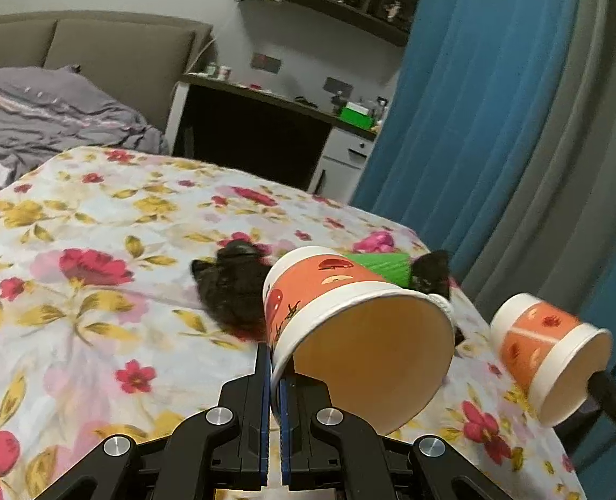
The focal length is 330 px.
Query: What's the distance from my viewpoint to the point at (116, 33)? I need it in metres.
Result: 1.246 metres.
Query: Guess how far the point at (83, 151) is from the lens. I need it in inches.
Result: 19.7 inches.
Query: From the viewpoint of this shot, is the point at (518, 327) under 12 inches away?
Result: Yes.
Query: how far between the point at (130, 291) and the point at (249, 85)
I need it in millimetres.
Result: 1815 millimetres.
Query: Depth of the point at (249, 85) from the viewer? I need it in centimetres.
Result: 175.2 centimetres.
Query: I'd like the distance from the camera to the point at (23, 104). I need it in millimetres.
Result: 955 millimetres.
